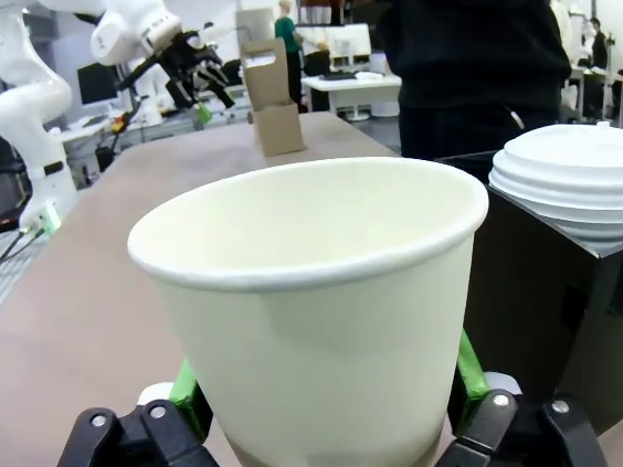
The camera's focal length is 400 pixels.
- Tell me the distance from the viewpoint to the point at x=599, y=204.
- 12 cm.
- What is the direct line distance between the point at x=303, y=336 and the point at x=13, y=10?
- 110 cm.
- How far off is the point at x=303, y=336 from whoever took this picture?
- 7 cm.
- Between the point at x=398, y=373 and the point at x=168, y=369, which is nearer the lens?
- The point at x=398, y=373.
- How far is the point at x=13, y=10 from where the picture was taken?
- 67 cm.
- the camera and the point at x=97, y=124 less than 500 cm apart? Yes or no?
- Yes.
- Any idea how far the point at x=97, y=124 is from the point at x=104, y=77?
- 68 cm.
